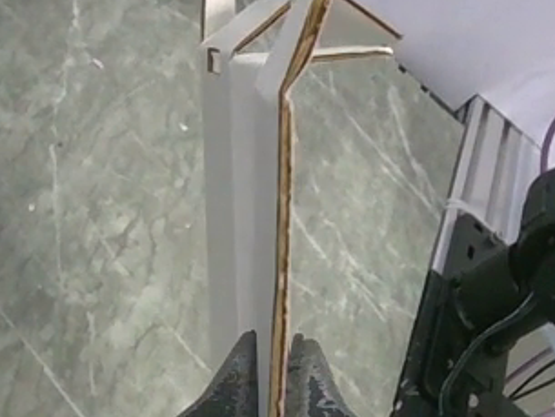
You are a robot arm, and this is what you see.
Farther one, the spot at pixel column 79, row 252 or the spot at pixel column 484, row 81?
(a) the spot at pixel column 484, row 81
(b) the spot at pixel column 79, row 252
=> a
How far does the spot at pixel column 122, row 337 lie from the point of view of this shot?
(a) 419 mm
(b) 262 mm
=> a
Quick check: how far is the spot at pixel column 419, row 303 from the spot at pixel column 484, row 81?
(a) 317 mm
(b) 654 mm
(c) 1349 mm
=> a
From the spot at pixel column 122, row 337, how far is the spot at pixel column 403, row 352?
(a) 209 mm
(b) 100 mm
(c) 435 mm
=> a
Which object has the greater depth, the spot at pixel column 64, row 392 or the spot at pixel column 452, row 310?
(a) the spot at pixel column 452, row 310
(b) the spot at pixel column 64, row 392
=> a
